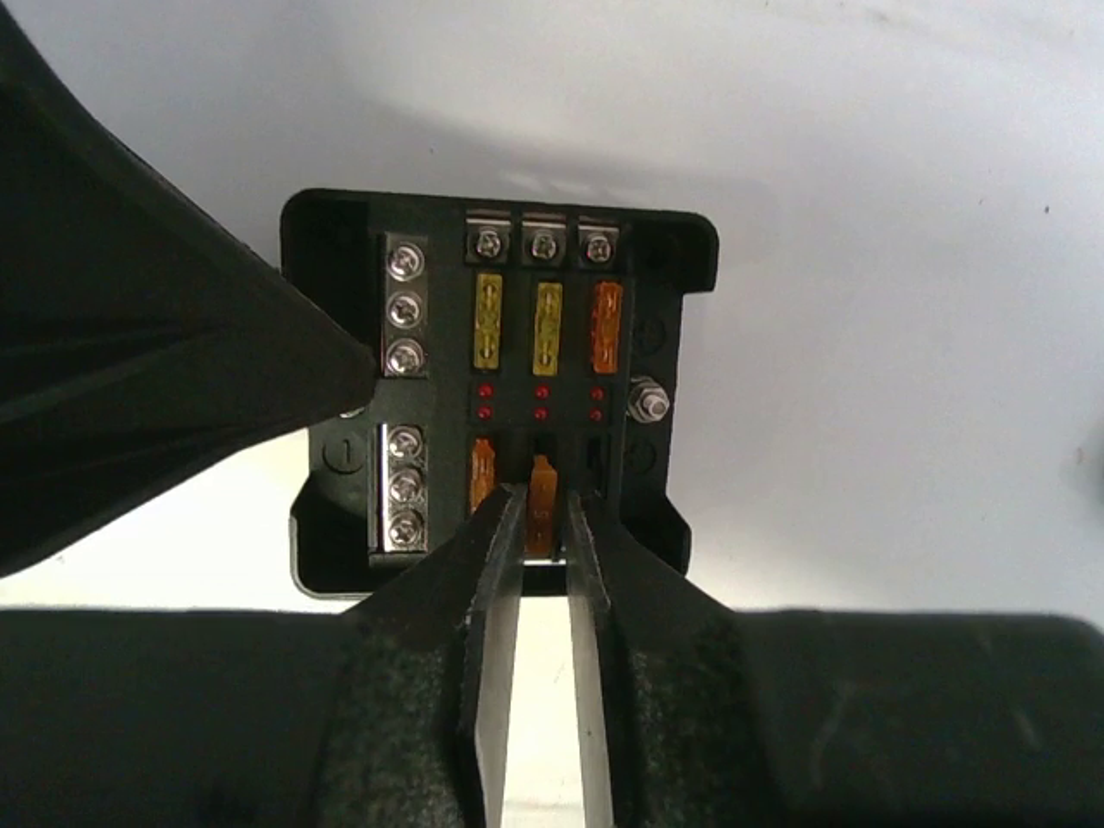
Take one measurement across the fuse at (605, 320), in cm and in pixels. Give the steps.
Actual size ≈ 1.9 cm
Endpoints: (602, 373), (608, 282)
Size in the image = √((608 - 602)² + (373 - 282)²) = 91 px
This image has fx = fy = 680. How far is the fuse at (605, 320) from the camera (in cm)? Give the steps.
Distance from the camera = focal length × actual size / size in the image = 680 × 1.9 / 91 = 14.2 cm
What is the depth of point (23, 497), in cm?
9.1
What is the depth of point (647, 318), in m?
0.15
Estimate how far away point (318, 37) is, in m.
0.15
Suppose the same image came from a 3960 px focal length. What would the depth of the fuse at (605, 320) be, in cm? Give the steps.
Distance from the camera = focal length × actual size / size in the image = 3960 × 1.9 / 91 = 82.7 cm
